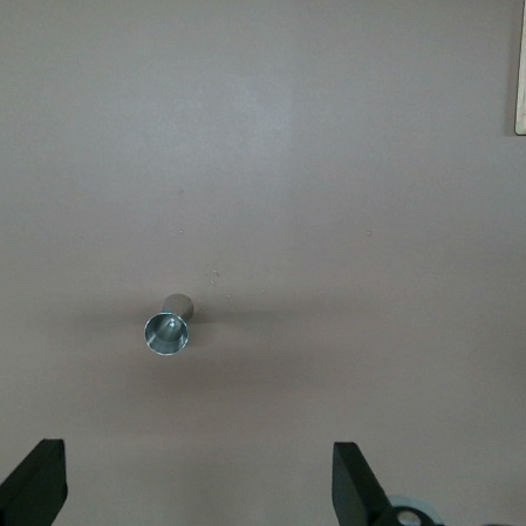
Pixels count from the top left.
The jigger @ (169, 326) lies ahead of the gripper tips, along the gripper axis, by 0.343 m.
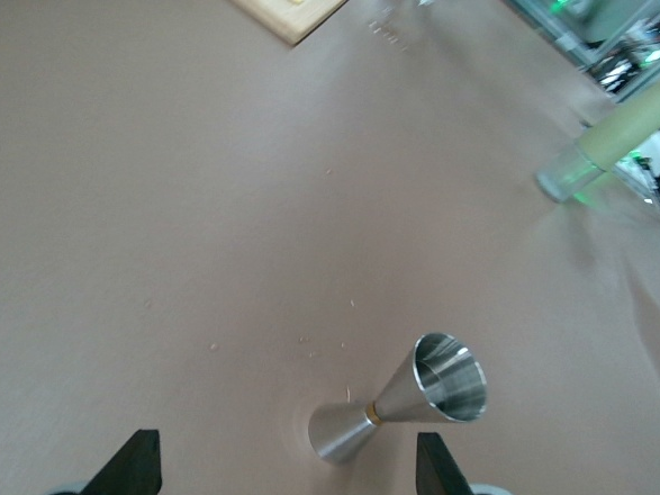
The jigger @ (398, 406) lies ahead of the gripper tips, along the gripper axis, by 0.067 m.
